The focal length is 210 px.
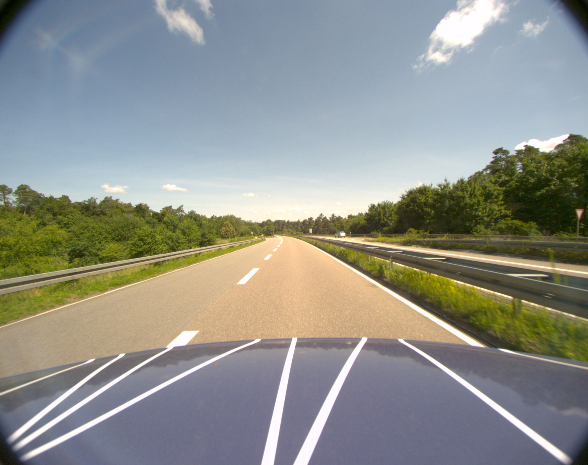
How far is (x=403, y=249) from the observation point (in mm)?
15475

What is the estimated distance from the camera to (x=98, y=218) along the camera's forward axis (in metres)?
51.6

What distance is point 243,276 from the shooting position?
809 cm

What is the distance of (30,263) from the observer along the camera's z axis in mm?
21893

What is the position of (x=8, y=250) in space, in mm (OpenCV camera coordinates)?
(-29731, 1630, 21432)

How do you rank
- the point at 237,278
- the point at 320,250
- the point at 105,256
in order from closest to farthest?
the point at 237,278 → the point at 320,250 → the point at 105,256

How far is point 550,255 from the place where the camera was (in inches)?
317

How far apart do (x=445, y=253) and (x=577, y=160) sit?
2593 cm

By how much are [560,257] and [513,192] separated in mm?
27027

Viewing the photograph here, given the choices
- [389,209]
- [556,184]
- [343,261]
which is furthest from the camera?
[389,209]

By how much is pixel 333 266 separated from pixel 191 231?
4424 centimetres

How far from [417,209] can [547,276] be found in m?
29.1

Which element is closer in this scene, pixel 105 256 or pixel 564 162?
pixel 564 162

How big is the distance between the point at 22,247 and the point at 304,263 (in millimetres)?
31171

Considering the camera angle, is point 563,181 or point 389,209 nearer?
point 563,181

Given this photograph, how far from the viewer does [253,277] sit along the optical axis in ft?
26.3

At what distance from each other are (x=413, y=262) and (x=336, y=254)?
22.3ft

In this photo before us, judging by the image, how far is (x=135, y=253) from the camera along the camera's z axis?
119 ft

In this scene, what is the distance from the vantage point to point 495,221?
81.0ft

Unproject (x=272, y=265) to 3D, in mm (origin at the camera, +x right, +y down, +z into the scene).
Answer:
(-1197, 1586, 10756)

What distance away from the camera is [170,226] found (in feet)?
166

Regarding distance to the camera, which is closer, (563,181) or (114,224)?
(563,181)

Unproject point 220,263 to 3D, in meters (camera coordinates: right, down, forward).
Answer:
(-4.53, 1.73, 12.54)
